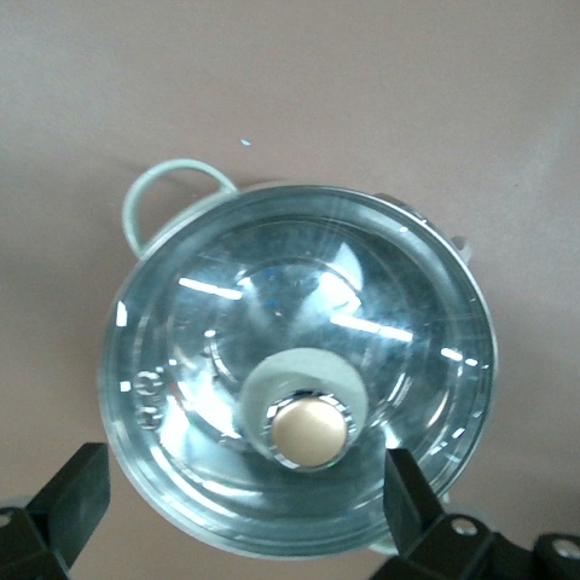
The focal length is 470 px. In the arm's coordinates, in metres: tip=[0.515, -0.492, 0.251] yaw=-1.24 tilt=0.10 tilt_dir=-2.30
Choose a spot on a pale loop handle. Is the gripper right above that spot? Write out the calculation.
Pale loop handle: pixel (148, 178)
Going straight down, the gripper lands at: (249, 385)
Error right in the picture ≈ -0.055 m
Error up in the picture ≈ 0.111 m
Picture right, in the arm's axes = (cos(yaw), sin(yaw)) = (cos(-1.24), sin(-1.24)) = (0.325, -0.946)
Picture up, in the arm's axes = (-sin(yaw), cos(yaw)) = (0.946, 0.325)
Move = error right × picture right + error up × picture up = -0.055 × (0.325, -0.946) + 0.111 × (0.946, 0.325) = (0.087, 0.088) m
New position = tip + move = (0.515, -0.492) + (0.087, 0.088) = (0.602, -0.404) m
Distance to move = √(0.087² + 0.088²) = 0.124 m
Lined up (within 0.02 m)? 0.124 ≥ 0.02, so no
